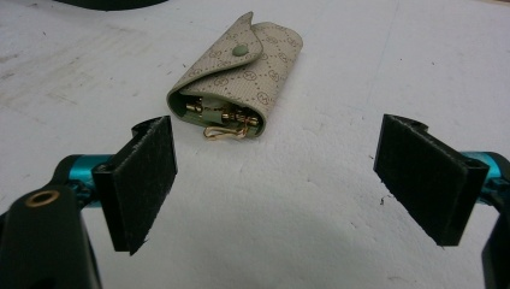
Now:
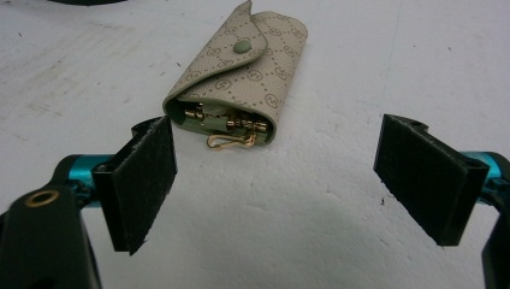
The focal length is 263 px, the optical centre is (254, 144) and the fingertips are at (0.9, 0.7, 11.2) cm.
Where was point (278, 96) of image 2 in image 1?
[269, 95]
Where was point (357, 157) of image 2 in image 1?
[338, 152]
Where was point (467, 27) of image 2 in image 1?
[451, 45]
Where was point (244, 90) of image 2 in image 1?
[239, 88]
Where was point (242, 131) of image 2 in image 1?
[235, 125]
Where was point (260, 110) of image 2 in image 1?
[252, 105]
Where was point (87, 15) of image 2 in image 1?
[105, 19]
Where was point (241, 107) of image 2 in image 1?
[235, 102]
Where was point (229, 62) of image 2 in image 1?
[227, 62]
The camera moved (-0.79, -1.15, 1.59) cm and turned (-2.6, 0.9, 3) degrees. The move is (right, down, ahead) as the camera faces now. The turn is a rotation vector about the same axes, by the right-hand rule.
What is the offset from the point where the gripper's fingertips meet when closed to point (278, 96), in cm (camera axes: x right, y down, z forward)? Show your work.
In image 1: (269, 95)
Lens distortion: small
With the camera's turn undone = (269, 95) rotated by (2.6, -0.9, -3) degrees = (262, 82)
Disparity in x = 262 - 278 = -16 px
Pixels from centre = 262 - 254 = 8 px
Depth = (focal length * move right - pixels from centre * move ahead) / disparity = (263 * (-0.79) - 8 * 1.59) / (-16) = (-207.77 - 12.72) / (-16) = -220.49 / (-16) = 13.8 cm
Right of the camera = (x - centre x) * depth / focal length = (278 - 254) * 13.8 / 263 = 1.3 cm
Down from the camera = (y - centre y) * depth / focal length = (96 - 144) * 13.8 / 263 = -2.5 cm
Offset = (right, down, depth) - fingertips = (1.3, -2.5, 13.8) - (0.9, 0.7, 11.2) = (0.4, -3.2, 2.6) cm
Between the fingers? no
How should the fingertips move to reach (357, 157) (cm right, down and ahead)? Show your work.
In image 1: (338, 152)
Lens distortion: small
With the camera's turn undone = (338, 152) rotated by (2.6, -0.9, -3) degrees = (333, 136)
Disparity in x = 333 - 357 = -24 px
Pixels from centre = 333 - 254 = 79 px
Depth = (focal length * move right - pixels from centre * move ahead) / disparity = (263 * (-0.79) - 79 * 1.59) / (-24) = (-207.77 - 125.61) / (-24) = -333.38 / (-24) = 13.9 cm
Right of the camera = (x - centre x) * depth / focal length = (357 - 254) * 13.9 / 263 = 5.4 cm
Down from the camera = (y - centre y) * depth / focal length = (157 - 144) * 13.9 / 263 = 0.7 cm
Offset = (right, down, depth) - fingertips = (5.4, 0.7, 13.9) - (0.9, 0.7, 11.2) = (4.5, 0.0, 2.7) cm
Between the fingers? no
